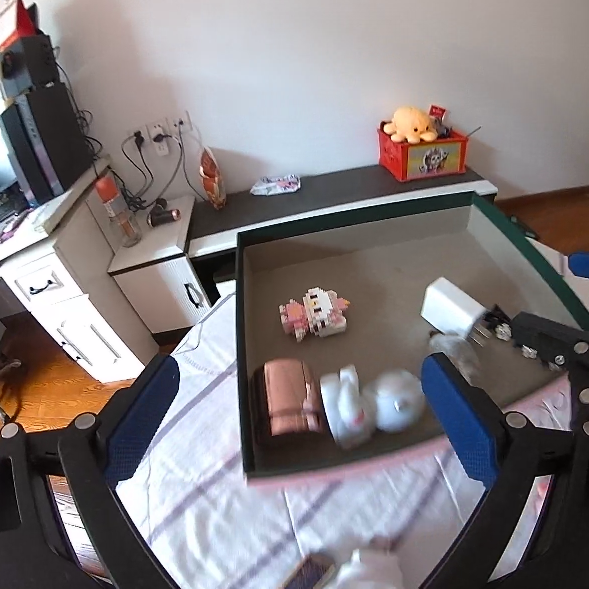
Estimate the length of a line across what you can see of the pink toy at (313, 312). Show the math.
Physical size ≈ 5.9 cm
Endpoints: (280, 319), (348, 306)
Apparent size = √((348 − 280)² + (319 − 306)²) = 69 px
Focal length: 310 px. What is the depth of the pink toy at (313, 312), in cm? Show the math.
Distance = focal length × physical size / apparent size = 310 × 5.9 / 69 = 26.5 cm
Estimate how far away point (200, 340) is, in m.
0.28
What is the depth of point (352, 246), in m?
0.34
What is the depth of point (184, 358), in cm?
27.1
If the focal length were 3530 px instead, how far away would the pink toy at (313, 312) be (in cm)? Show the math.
Distance = focal length × physical size / apparent size = 3530 × 5.9 / 69 = 301.8 cm
